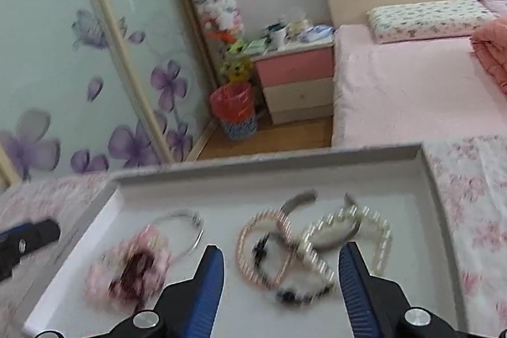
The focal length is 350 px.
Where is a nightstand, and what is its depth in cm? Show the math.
Pixel: (296, 75)
Opposite edges: (291, 42), (303, 119)
Size in the image = √((303 − 291)² + (119 − 42)²) = 78 px
True size ≈ 45.8 cm
Depth = focal length × true size / size in the image = 350 × 45.8 / 78 = 205.5 cm
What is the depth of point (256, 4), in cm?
202.8
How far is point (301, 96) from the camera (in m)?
1.960
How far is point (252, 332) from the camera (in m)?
0.204
